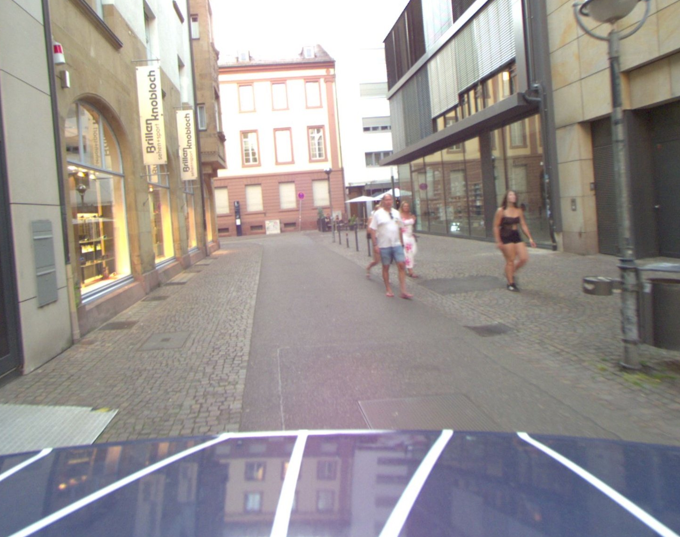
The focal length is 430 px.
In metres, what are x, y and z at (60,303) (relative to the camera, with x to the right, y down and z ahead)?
(-3.47, 0.43, 5.07)

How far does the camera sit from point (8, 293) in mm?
4040

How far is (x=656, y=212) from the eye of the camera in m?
9.28

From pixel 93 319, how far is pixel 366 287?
209 inches

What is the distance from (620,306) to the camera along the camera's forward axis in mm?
4012

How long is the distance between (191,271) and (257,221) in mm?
21234

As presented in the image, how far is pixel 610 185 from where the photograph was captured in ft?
32.3

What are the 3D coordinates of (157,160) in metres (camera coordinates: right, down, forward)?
(-3.97, -2.33, 8.68)

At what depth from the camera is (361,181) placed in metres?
34.8

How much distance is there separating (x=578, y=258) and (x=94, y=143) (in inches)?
440

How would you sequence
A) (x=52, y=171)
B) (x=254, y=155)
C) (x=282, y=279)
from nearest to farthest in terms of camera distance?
(x=52, y=171)
(x=282, y=279)
(x=254, y=155)

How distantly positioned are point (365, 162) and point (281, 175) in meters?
6.99

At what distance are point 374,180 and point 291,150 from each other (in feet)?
23.7

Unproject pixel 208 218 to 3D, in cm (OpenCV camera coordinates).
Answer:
(-647, -246, 2009)

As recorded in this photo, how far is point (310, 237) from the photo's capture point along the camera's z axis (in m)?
26.9

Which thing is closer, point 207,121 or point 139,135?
point 139,135

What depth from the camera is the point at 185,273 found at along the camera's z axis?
12.4 m

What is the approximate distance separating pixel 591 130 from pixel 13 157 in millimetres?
11147

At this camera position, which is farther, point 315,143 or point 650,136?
point 315,143

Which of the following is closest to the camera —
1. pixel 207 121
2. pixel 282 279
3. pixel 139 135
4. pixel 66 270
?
pixel 66 270

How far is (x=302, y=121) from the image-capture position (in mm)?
33352

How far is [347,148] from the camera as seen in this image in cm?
3426

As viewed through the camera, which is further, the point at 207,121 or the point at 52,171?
the point at 207,121
